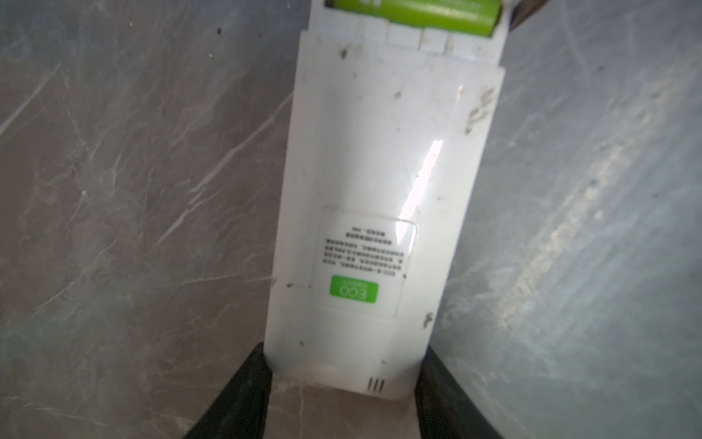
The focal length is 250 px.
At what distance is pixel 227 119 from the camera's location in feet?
0.362

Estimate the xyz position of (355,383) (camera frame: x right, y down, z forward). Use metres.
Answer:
(0.005, 0.054, 0.084)

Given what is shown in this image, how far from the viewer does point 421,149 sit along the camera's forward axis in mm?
68

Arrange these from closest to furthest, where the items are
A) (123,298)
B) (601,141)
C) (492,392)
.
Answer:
(601,141)
(492,392)
(123,298)

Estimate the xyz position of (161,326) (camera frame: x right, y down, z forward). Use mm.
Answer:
(-109, 63, 149)

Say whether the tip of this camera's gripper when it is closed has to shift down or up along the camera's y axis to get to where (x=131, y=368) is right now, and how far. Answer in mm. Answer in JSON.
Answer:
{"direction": "down", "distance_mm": 47}

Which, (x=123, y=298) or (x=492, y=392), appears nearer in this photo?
(x=492, y=392)

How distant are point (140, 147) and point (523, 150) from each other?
0.173m

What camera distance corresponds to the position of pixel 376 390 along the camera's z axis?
0.084m

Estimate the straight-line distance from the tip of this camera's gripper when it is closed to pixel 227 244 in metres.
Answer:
0.073

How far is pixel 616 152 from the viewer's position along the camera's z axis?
0.225ft

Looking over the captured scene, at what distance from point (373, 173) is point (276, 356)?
67 mm

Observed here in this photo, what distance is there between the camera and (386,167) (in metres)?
0.069

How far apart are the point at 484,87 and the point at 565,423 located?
10.7 centimetres

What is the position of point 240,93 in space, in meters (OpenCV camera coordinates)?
(-0.044, -0.049, 0.106)

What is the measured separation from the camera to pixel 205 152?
0.385ft

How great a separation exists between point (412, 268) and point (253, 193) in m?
0.076

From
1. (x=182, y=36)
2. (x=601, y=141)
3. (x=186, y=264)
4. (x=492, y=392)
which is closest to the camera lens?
(x=601, y=141)

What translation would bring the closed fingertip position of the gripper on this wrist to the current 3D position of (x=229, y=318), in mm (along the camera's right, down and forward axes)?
(-58, -1, 35)

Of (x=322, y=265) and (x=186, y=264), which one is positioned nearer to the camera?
(x=322, y=265)

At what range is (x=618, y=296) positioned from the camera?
0.241ft

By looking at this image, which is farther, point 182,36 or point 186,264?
point 186,264

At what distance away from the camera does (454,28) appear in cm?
6.4

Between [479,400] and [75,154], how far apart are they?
24.6cm

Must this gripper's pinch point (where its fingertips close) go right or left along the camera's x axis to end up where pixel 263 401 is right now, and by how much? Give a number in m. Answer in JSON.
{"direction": "left", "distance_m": 0.026}

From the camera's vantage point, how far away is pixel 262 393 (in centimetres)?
8.1

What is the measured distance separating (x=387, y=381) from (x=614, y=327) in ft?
0.234
